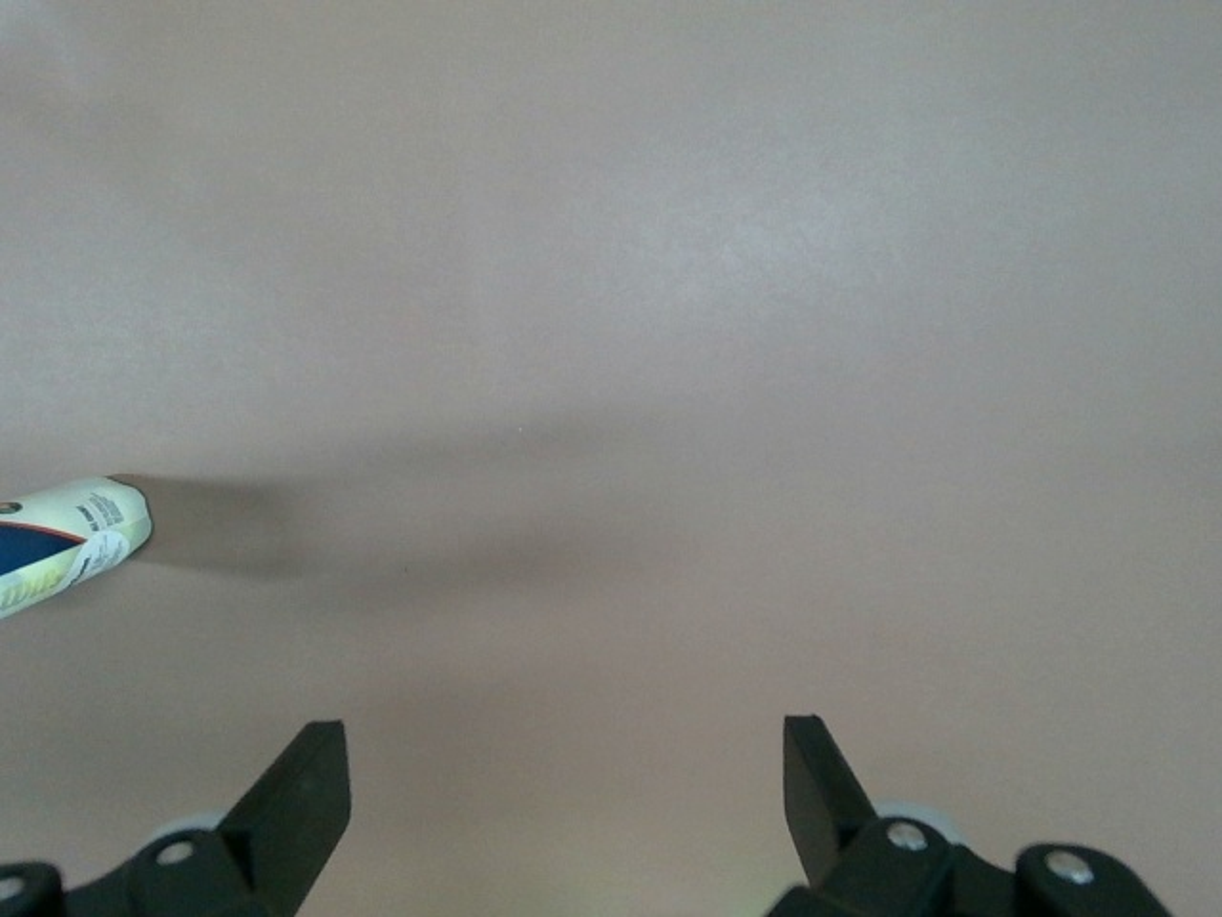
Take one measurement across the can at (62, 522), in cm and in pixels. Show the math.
Real size ≈ 7.1 cm
Opposite edges: (53, 487), (79, 581)
Size in pixels = √((79 - 53)² + (581 - 487)²) = 98 px
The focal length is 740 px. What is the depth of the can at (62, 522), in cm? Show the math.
Depth = focal length × real size / size in pixels = 740 × 7.1 / 98 = 53.6 cm
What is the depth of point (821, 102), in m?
0.548
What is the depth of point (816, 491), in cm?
60.2
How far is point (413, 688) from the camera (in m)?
0.640
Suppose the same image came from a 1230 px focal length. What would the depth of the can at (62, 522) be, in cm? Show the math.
Depth = focal length × real size / size in pixels = 1230 × 7.1 / 98 = 89.1 cm
